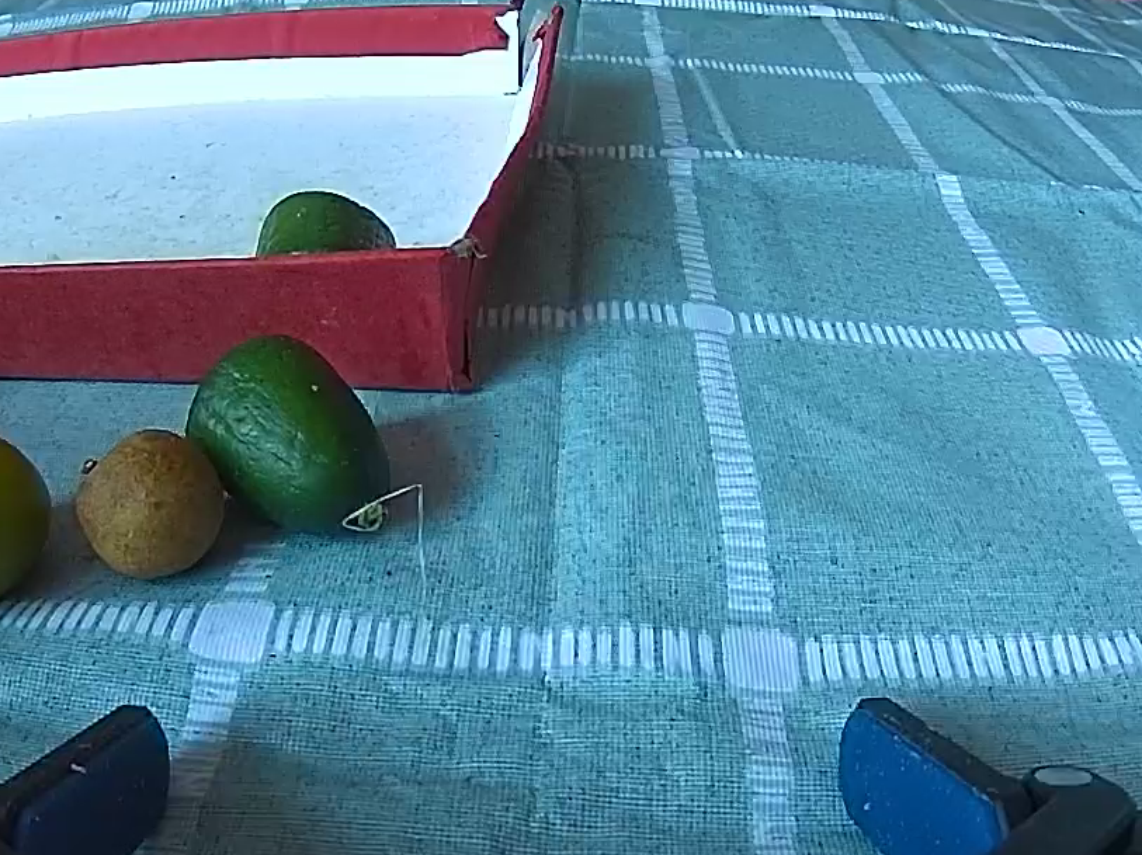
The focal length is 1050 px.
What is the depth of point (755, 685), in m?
0.166
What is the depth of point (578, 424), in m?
0.221
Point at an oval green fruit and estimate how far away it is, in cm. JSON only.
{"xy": [278, 426], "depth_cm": 18.4}
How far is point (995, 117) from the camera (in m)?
0.382
